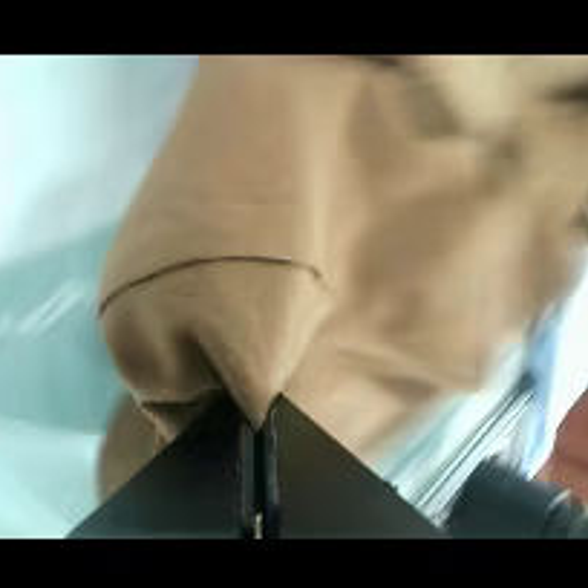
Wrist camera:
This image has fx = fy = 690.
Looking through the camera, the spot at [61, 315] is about 22.4cm away.
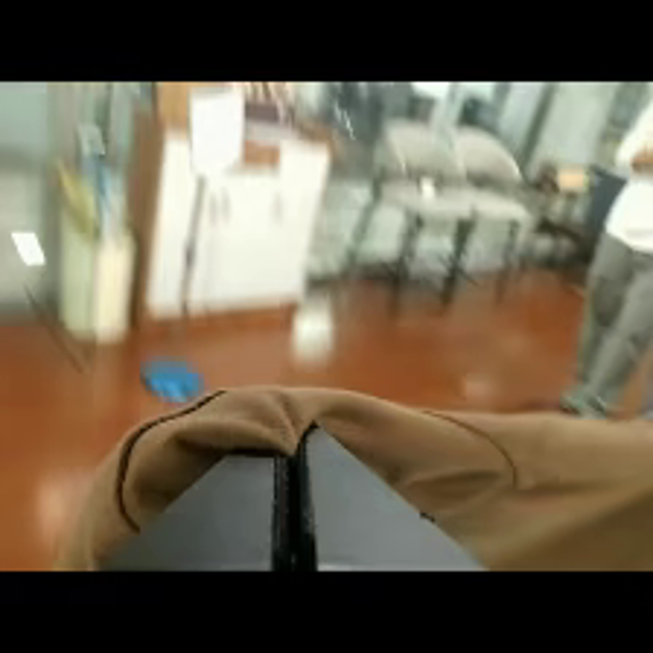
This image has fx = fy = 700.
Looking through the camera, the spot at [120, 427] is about 269.0cm away.
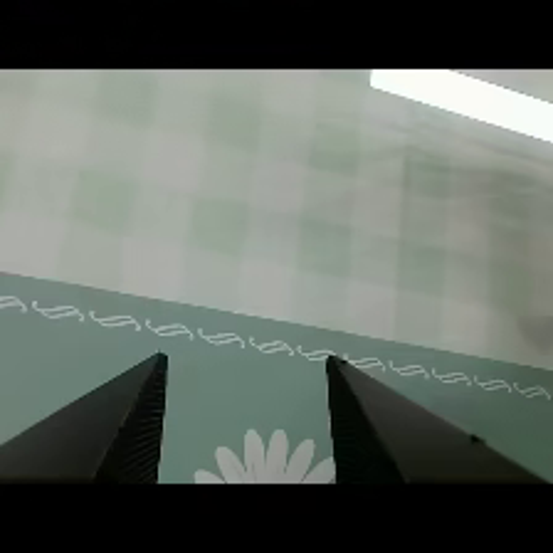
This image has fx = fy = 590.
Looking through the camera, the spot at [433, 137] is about 47.3cm away.
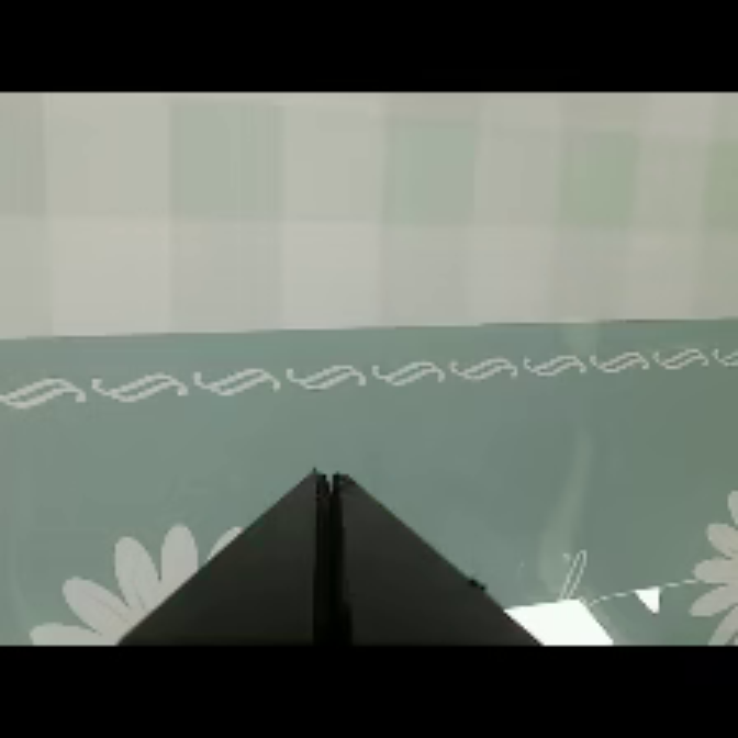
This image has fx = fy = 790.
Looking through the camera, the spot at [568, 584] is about 36.8cm away.
